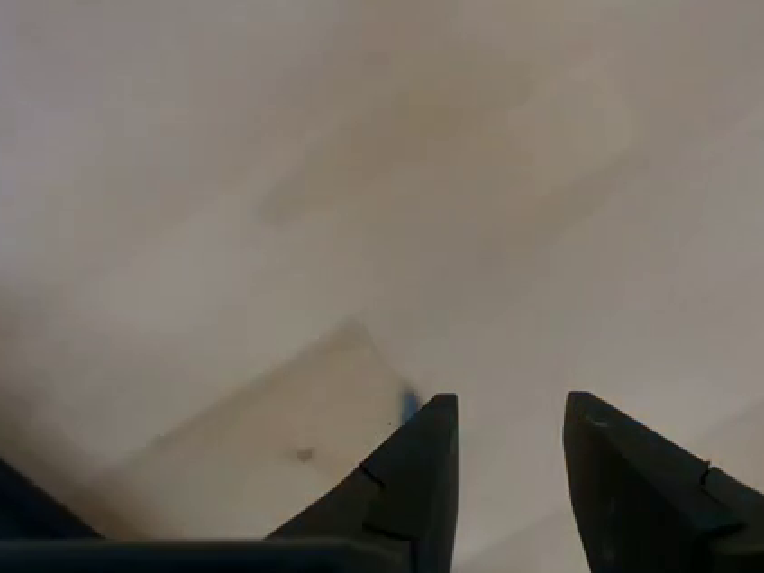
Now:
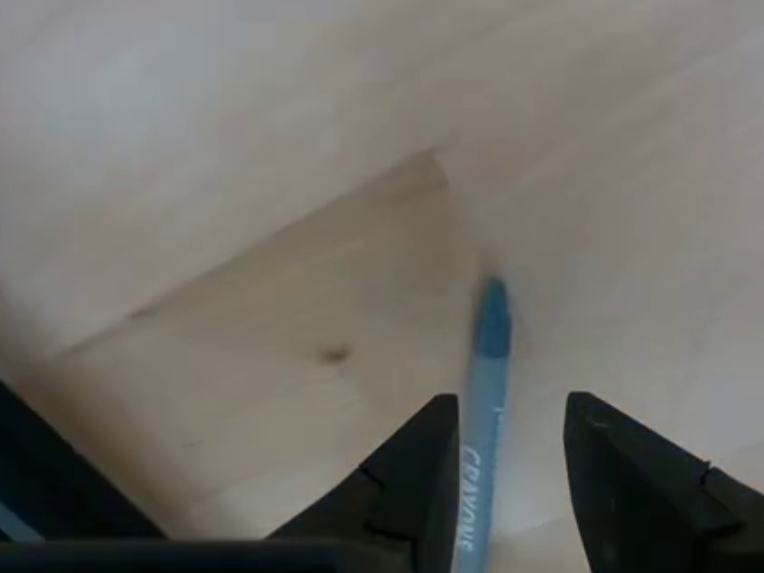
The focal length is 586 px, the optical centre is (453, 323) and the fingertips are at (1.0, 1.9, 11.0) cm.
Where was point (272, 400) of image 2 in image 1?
[262, 488]
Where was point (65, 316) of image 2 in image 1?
[105, 445]
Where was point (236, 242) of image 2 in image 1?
[227, 387]
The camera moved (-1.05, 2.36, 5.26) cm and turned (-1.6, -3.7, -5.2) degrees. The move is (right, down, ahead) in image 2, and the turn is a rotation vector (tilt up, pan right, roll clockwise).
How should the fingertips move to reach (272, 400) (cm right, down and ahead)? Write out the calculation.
Same point in image 1: (262, 488)
Lens distortion: small
With the camera's turn undone = (262, 488) rotated by (1.6, 3.7, 5.2) degrees = (291, 452)
Shift in y = 452 - 400 = 52 px
Pixels from centre = 452 - 323 = 129 px
Depth = (focal length × move down - pixels from centre × move ahead) / shift = (586 × 2.36 - 129 × 5.26) / 52 = (1382.96 - 678.54) / 52 = 704.42 / 52 = 13.5 cm
Right of the camera = (x - centre x) × depth / focal length = (272 - 453) × 13.5 / 586 = -4.2 cm
Down from the camera = (y - centre y) × depth / focal length = (400 - 323) × 13.5 / 586 = 1.8 cm
Offset = (right, down, depth) - fingertips = (-4.2, 1.8, 13.5) - (1.0, 1.9, 11.0) = (-5.2, -0.1, 2.5) cm
Between the fingers? no
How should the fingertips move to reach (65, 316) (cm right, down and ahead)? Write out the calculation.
Same point in image 1: (105, 445)
Lens distortion: small
With the camera's turn undone = (105, 445) rotated by (1.6, 3.7, 5.2) degrees = (147, 395)
Shift in x = 147 - 65 = 82 px
Pixels from centre = 147 - 453 = -306 px
Depth = (focal length × move right - pixels from centre × move ahead) / shift = (586 × (-1.05) - (-306) × 5.26) / 82 = (-615.3 - (-1609.56)) / 82 = 994.26 / 82 = 12.1 cm
Right of the camera = (x - centre x) × depth / focal length = (65 - 453) × 12.1 / 586 = -8.0 cm
Down from the camera = (y - centre y) × depth / focal length = (316 - 323) × 12.1 / 586 = -0.1 cm
Offset = (right, down, depth) - fingertips = (-8.0, -0.1, 12.1) - (1.0, 1.9, 11.0) = (-9.0, -2.0, 1.1) cm
Between the fingers? no
